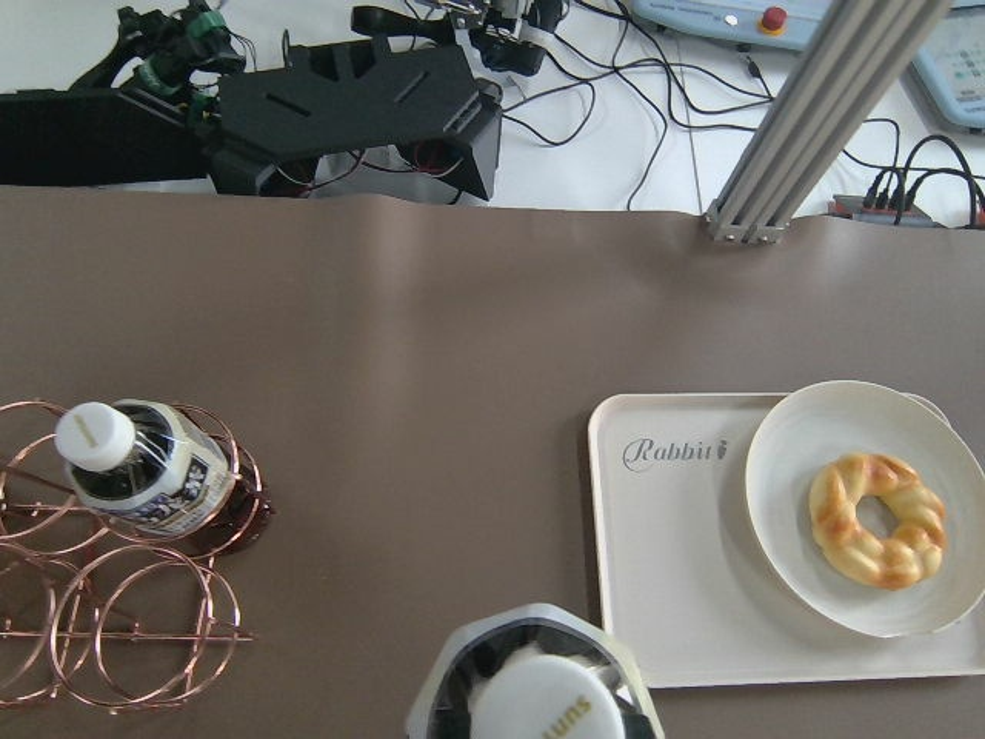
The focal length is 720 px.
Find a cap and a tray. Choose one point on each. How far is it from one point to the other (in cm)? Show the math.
Cap: pixel (94, 434), depth: about 33.6 cm
Tray: pixel (696, 599), depth: about 53.9 cm
Gap across the image: about 36.8 cm
Depth gap = 53.9 - 33.6 = 20.3 cm
Total distance = sqrt(gap across the image^2 + depth gap^2) = sqrt(36.8^2 + 20.3^2) = 42.0 cm
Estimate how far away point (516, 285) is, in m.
0.65
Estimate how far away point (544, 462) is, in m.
0.58
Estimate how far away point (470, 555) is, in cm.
54.2
